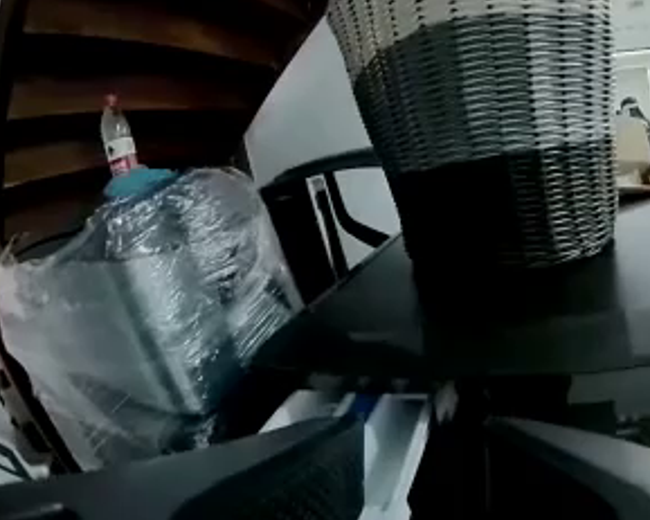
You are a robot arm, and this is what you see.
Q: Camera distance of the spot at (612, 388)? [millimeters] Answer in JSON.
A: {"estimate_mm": 162}
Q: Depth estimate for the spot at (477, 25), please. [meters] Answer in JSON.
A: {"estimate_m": 0.279}
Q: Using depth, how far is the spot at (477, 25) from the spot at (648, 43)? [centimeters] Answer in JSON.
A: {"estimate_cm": 486.3}
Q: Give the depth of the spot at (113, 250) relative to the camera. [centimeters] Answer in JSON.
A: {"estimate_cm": 55.4}
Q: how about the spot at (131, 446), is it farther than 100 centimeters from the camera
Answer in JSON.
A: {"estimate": false}
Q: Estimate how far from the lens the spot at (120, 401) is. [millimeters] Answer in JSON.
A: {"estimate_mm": 594}
